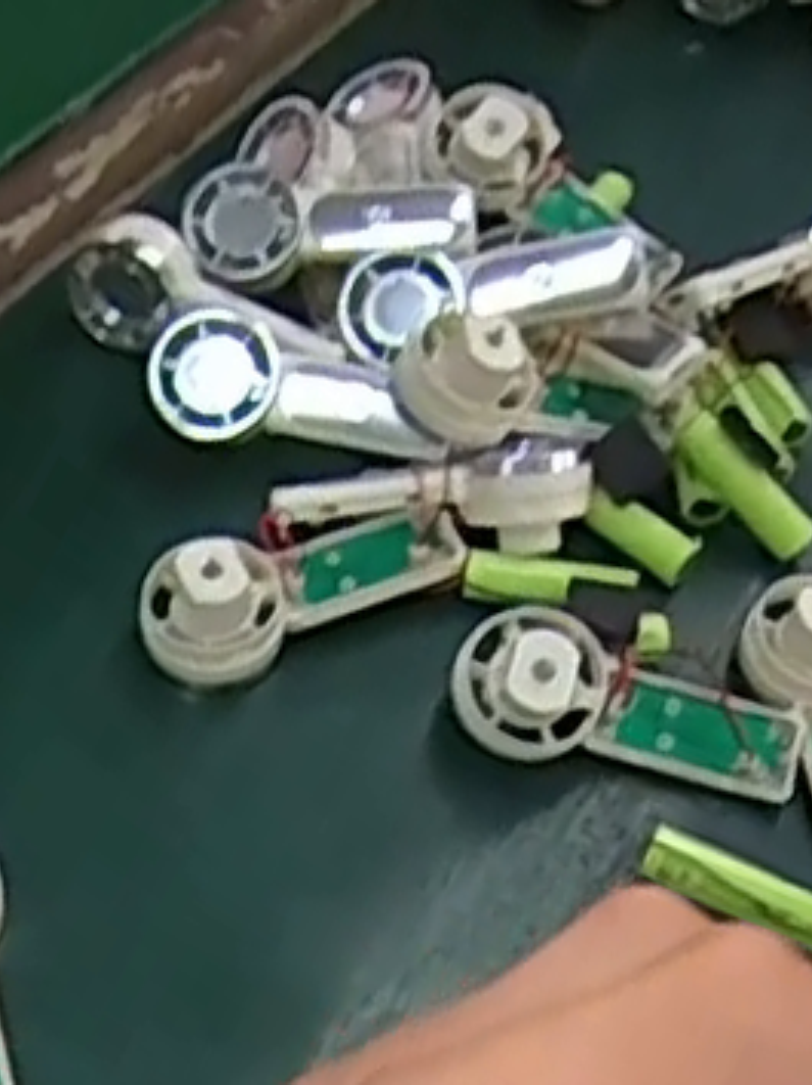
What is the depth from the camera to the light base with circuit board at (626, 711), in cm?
48.3
